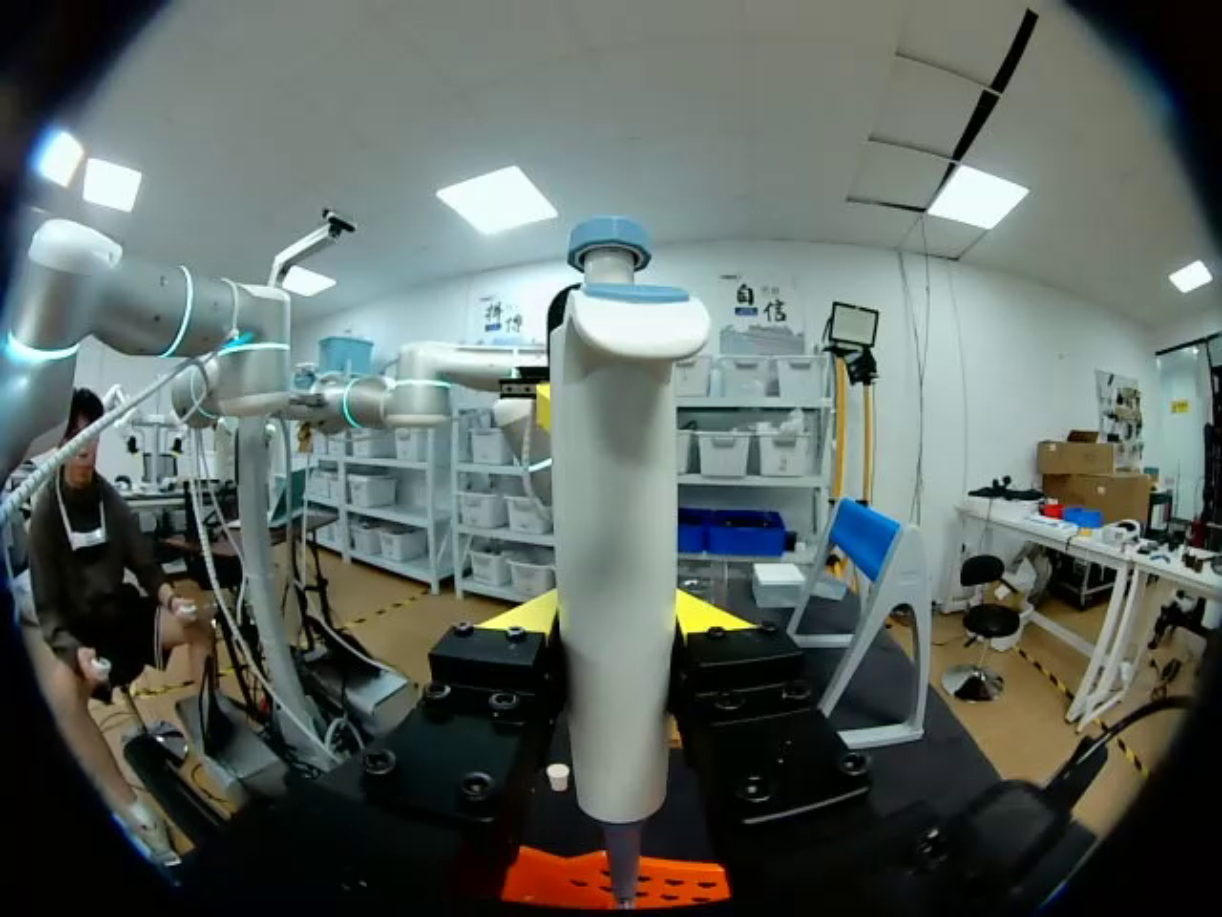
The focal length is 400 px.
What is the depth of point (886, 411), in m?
2.320
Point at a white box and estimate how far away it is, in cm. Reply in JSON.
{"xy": [722, 449], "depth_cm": 203.9}
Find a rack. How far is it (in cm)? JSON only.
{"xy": [440, 549], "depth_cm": 282.9}
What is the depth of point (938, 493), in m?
2.194
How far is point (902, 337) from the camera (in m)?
2.287
